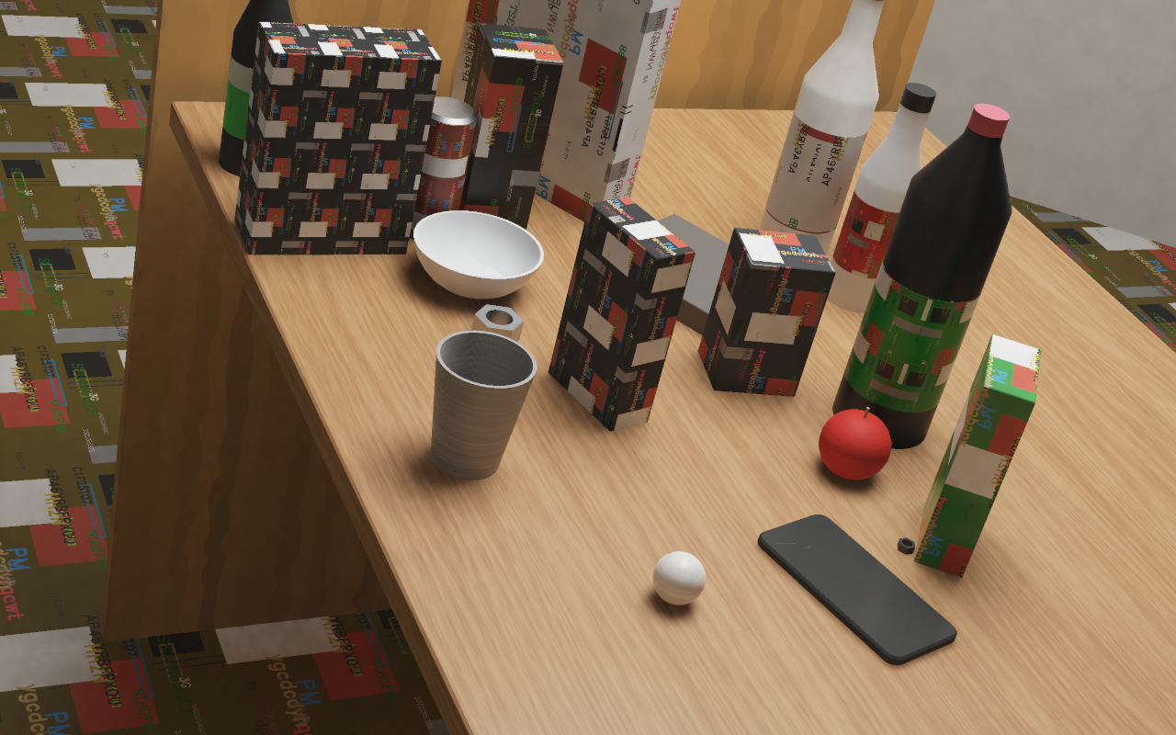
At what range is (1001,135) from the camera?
1475 millimetres

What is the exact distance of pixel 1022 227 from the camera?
2.052 metres

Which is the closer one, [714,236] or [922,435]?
[922,435]

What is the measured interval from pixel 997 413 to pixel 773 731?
1.017ft

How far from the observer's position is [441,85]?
79.54 inches

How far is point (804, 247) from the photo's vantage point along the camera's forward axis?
1.595 metres

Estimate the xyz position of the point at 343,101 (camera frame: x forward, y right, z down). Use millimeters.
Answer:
(1587, -215, -233)

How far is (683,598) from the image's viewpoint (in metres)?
1.337

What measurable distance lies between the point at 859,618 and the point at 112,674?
1202mm

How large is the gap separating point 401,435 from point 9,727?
0.946 metres

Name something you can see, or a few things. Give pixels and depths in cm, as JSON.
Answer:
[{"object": "box", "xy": [509, 118], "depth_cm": 168.3}, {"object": "nut", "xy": [498, 322], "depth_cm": 162.4}]

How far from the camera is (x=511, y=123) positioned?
5.531 ft

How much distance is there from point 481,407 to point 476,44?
0.465 metres

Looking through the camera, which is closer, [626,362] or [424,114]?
[626,362]

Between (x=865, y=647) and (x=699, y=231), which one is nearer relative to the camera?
(x=865, y=647)

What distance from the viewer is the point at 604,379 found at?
1.522m

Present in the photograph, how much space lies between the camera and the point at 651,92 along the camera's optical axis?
1.782 m

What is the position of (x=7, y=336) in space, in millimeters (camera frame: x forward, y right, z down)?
(2802, -899, -48)
